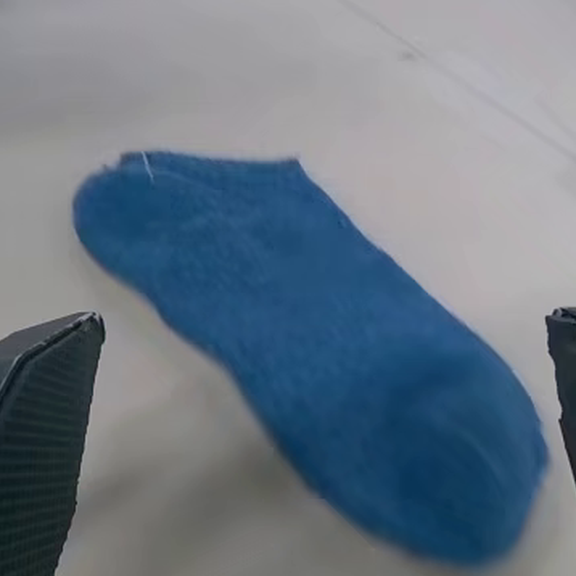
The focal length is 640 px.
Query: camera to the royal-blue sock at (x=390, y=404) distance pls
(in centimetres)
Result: 17 centimetres
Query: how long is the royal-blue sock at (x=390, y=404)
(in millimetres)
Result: 170 millimetres
